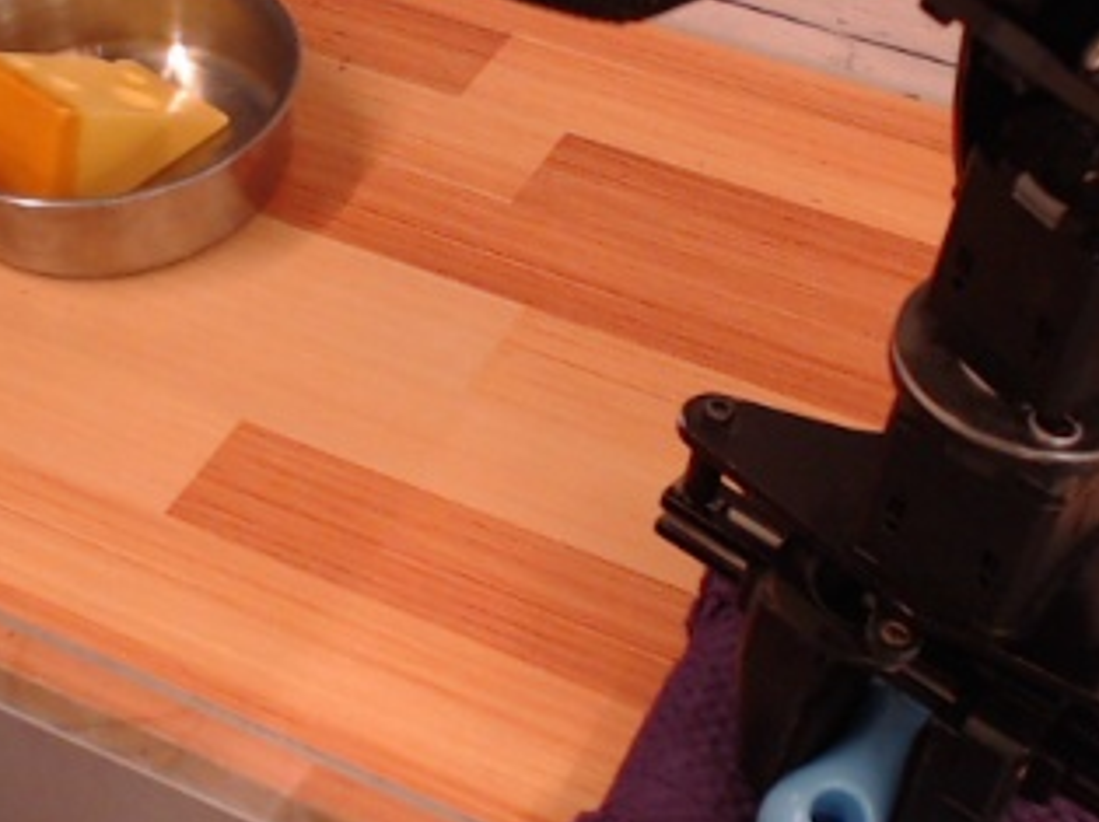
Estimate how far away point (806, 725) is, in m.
0.365
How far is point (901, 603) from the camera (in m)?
0.327
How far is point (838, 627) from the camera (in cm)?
34.7
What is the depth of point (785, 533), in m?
0.360
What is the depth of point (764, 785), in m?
0.374
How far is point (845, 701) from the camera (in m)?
0.378
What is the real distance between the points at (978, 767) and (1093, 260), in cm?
9.7
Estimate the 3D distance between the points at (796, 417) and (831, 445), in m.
0.008
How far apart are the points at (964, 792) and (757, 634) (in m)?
0.042
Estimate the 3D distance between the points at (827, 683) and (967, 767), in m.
0.034
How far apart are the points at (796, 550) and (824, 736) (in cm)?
4.7
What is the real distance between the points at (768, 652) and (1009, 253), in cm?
9.5
